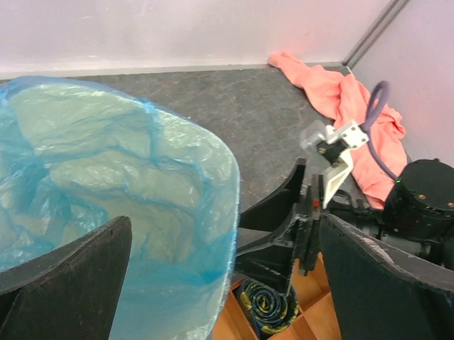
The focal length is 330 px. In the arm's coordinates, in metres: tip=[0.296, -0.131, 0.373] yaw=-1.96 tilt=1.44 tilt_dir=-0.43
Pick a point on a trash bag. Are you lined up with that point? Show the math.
Trash bag: pixel (66, 156)
Where the gripper would land if lowered straight down: (173, 289)
Offset right in the image ≈ -0.100 m
Offset up in the image ≈ 0.098 m
Image right, in the arm's axes = (cos(yaw), sin(yaw)) = (cos(-1.96), sin(-1.96)) = (-0.379, -0.925)
Image up, in the arm's axes = (-sin(yaw), cos(yaw)) = (0.925, -0.379)
Move = offset right · image right + offset up · image up = -0.100 · (-0.379, -0.925) + 0.098 · (0.925, -0.379) = (0.129, 0.055) m
Goal = tip + move = (0.296, -0.131) + (0.129, 0.055) = (0.425, -0.076) m
Length of the move = √(0.129² + 0.055²) = 0.140 m
Lined up (within 0.02 m)? 0.140 ≥ 0.02, so no
